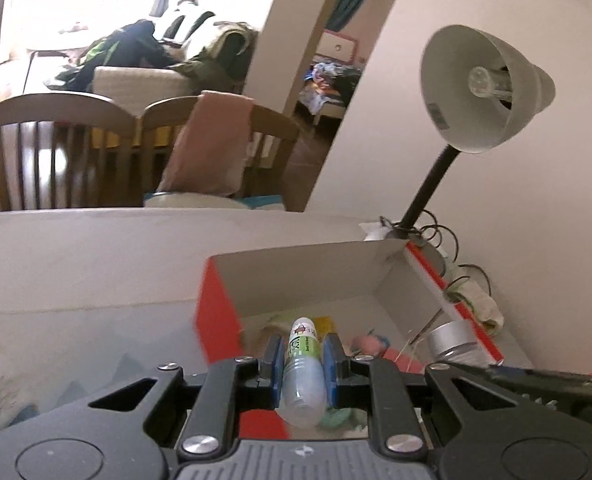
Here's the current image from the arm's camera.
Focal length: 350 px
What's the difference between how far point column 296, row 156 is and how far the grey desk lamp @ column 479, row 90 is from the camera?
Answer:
2258 mm.
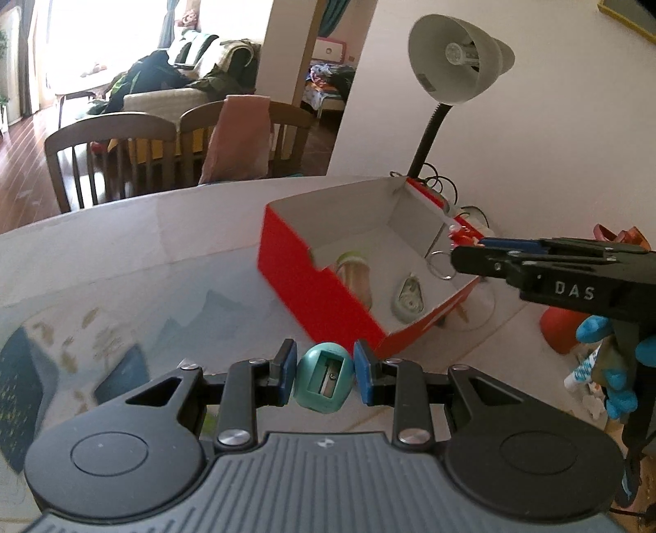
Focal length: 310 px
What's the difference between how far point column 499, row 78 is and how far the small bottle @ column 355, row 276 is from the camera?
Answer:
152 mm.
